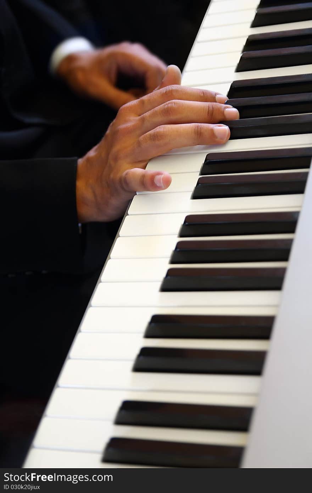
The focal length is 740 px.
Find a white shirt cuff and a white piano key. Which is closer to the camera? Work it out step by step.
White shirt cuff: at (68, 50), depth ≈ 102.0 cm
White piano key: at (106, 431), depth ≈ 51.6 cm
Depths: 51.6 < 102.0
Closer: white piano key
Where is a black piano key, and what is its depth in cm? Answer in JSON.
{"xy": [171, 453], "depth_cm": 49.8}
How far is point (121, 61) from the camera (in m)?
0.962
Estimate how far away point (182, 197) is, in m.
0.617
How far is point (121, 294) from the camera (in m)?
0.575
